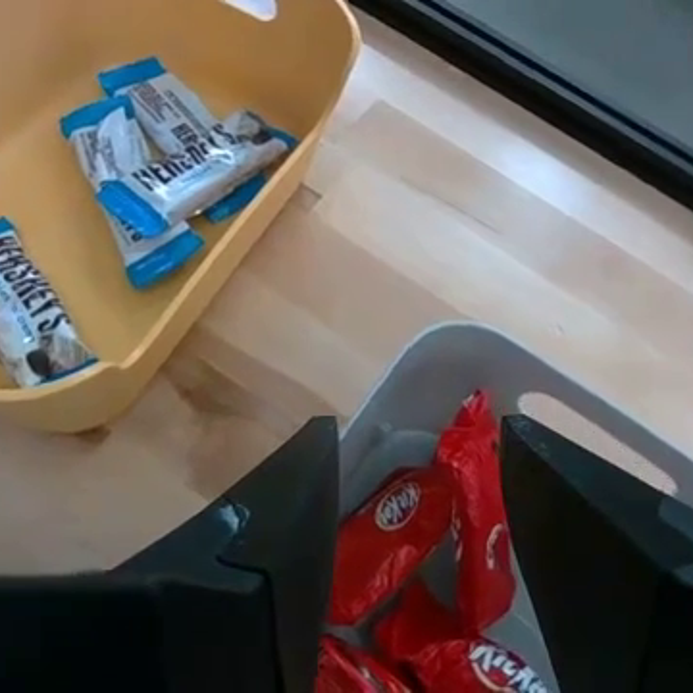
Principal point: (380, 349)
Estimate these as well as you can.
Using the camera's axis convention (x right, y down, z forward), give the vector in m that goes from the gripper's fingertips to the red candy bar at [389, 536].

(-0.006, 0.047, 0.104)

